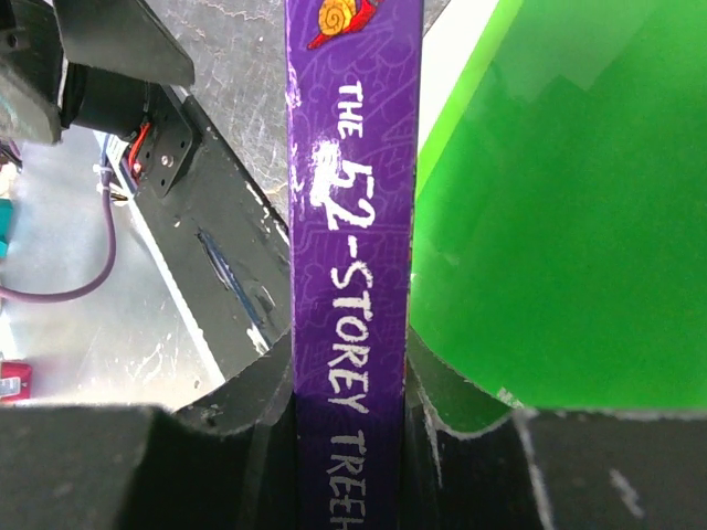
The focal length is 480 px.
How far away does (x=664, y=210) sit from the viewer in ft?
0.568

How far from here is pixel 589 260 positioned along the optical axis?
0.190 meters

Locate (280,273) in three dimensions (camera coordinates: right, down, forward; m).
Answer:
(-0.050, 0.006, 0.325)

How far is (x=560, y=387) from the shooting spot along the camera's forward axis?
0.625 ft

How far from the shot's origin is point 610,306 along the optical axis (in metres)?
0.182

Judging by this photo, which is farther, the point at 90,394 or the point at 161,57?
the point at 90,394

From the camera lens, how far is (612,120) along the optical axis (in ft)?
0.621

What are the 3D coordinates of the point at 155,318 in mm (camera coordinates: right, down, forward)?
(-174, 47, 420)

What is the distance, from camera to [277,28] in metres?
0.341

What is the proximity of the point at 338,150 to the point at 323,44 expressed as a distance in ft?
0.051

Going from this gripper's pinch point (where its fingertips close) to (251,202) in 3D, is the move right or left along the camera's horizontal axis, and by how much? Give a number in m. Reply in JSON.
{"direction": "left", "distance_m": 0.073}

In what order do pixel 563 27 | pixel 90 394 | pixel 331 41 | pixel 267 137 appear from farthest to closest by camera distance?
pixel 90 394
pixel 267 137
pixel 563 27
pixel 331 41

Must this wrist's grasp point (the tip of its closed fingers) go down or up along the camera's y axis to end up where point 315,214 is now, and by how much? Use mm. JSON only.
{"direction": "up", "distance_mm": 25}

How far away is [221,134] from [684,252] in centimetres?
32.1

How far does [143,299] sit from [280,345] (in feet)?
1.212

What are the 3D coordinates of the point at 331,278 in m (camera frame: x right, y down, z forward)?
(-0.004, 0.002, 0.080)

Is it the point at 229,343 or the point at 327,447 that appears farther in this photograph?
the point at 229,343

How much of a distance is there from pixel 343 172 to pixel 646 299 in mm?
149

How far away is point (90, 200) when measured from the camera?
20.33 inches

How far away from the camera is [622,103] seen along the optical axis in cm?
18.8

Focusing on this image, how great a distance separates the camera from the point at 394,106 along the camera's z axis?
73mm

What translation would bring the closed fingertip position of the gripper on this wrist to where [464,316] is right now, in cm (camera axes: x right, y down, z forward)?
(5.3, 0.7, 7.6)

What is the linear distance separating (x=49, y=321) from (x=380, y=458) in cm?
61.6

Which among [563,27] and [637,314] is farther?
[563,27]

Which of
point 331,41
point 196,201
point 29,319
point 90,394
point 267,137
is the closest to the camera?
point 331,41

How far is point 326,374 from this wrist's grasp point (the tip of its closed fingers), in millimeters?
65

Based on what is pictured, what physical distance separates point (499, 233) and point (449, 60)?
9.8 cm
